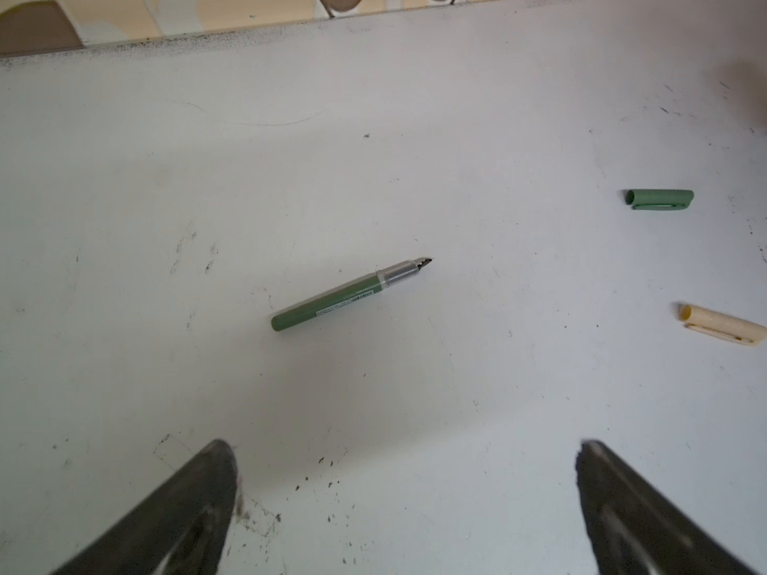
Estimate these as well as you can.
Prompt: Which side of the image, left or right, is farther from the stubby green cap at <659, 199>?
Response: left

Prompt: Scanning this image right to left, as in Arabic, would you reach the stubby green cap at <659, 199> after or before the centre?
Response: before

